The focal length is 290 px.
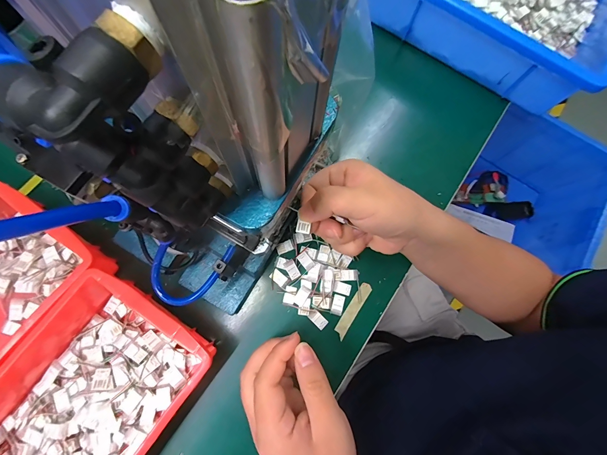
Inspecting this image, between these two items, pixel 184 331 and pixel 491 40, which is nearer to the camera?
pixel 184 331

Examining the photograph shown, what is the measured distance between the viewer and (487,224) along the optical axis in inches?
33.19

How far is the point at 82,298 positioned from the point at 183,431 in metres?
0.157

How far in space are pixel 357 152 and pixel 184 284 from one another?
0.245 m

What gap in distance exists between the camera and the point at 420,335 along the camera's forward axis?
0.471m

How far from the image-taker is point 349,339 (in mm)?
295

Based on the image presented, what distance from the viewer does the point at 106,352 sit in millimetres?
268

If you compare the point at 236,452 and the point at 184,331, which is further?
the point at 236,452

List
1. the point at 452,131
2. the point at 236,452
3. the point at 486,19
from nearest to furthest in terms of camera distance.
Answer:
the point at 236,452
the point at 486,19
the point at 452,131

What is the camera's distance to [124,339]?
26.6cm

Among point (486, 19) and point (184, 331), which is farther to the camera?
point (486, 19)

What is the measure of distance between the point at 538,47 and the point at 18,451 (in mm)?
612

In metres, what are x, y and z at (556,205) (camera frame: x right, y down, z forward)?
(0.691, -0.061, 0.779)

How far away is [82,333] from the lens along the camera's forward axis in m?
0.268

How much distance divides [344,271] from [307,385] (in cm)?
12.3

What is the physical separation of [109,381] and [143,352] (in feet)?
0.113

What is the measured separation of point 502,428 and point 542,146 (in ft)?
2.613

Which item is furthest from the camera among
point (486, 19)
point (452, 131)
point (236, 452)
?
point (452, 131)

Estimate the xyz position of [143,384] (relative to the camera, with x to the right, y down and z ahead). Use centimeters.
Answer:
(-14.4, 14.1, 25.7)

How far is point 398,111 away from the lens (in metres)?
0.368

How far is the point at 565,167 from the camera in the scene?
757mm

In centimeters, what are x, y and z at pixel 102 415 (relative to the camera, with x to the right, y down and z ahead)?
(-17.3, 16.2, 24.6)

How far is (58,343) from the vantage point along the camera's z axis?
10.34 inches
